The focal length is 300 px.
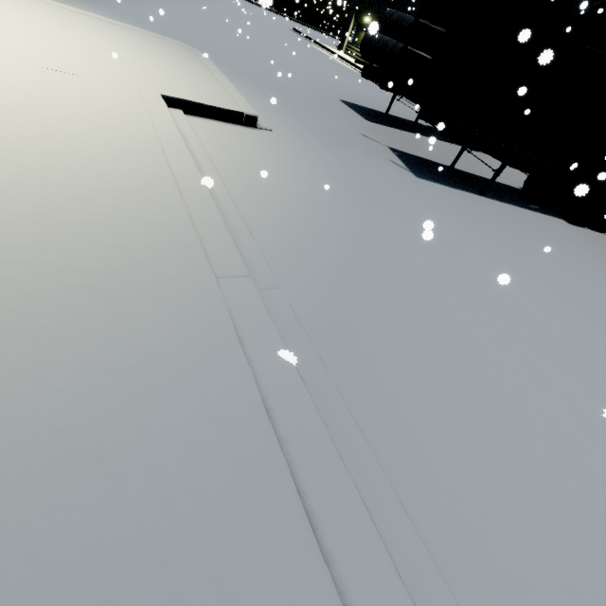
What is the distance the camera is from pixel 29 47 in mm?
5141

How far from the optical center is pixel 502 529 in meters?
2.33

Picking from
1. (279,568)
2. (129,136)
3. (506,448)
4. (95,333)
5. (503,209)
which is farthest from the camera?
(503,209)

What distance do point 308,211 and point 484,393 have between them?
11.4 feet

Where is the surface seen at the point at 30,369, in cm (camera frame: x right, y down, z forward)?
(-160, 39, 179)

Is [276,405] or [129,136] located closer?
[276,405]

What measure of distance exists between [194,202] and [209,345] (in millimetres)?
1961

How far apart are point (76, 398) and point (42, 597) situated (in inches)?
34.6

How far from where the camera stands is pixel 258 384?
7.18 ft

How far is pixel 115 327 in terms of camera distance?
2158 millimetres

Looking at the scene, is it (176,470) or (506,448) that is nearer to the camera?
(176,470)

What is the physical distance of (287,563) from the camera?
155 centimetres

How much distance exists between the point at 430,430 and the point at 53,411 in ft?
9.21

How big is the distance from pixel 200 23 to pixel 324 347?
19137 millimetres

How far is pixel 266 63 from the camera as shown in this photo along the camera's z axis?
13000mm

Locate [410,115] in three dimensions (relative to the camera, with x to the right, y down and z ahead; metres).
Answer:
(5.85, -10.24, 16.50)

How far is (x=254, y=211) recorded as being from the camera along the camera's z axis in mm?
4348

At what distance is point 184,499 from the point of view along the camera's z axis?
5.25 ft

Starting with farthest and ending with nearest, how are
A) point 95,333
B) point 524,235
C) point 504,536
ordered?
1. point 524,235
2. point 504,536
3. point 95,333

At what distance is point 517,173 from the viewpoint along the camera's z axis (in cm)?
1453

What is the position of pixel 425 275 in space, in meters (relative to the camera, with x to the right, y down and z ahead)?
(1.90, -0.43, 4.69)

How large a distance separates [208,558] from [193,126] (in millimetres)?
6511

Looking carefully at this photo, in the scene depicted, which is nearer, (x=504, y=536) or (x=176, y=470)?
(x=176, y=470)
